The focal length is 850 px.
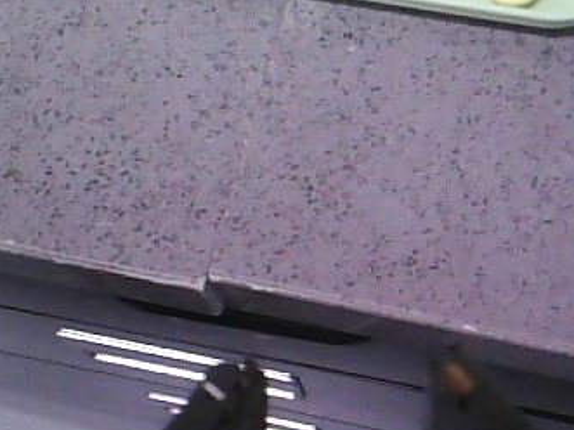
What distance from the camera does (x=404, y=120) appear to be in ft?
1.08

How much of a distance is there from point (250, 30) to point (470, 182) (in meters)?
0.11

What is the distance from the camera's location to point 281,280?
12.21 inches

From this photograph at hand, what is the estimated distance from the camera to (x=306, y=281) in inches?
12.17

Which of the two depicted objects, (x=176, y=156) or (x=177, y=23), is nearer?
(x=176, y=156)

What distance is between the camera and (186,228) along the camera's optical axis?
0.32 metres

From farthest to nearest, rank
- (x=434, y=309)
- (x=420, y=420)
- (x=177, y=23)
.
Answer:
(x=420, y=420) > (x=177, y=23) > (x=434, y=309)

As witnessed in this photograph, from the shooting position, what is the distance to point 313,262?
0.31 m

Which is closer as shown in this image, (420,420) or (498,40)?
(498,40)

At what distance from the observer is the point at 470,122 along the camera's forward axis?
0.33 metres

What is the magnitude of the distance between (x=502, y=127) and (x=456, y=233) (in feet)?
0.15

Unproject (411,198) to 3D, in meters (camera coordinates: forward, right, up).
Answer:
(0.316, 0.047, 0.006)

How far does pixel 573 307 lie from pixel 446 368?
0.20 metres

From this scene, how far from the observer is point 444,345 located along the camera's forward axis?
0.32 meters

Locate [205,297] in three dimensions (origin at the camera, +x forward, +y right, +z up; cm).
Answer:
(32.3, -3.0, -3.1)

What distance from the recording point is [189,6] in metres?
0.36

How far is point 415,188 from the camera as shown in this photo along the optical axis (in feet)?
1.04

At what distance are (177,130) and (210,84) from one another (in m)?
0.02

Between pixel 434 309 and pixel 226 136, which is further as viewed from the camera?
pixel 226 136

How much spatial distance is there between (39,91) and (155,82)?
0.155 ft

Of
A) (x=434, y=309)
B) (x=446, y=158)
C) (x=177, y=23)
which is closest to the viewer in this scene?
(x=434, y=309)

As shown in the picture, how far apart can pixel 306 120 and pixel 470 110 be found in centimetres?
6.4

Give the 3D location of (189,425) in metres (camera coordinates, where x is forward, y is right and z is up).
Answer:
(0.094, -0.010, -0.023)
